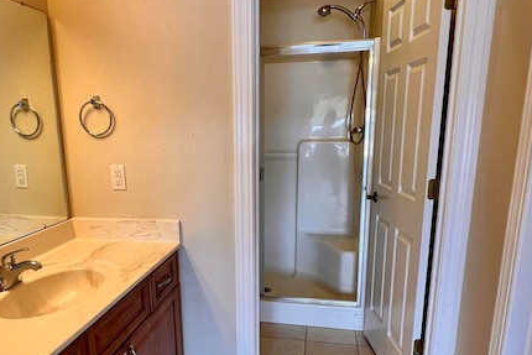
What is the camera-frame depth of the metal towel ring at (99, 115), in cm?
184.2
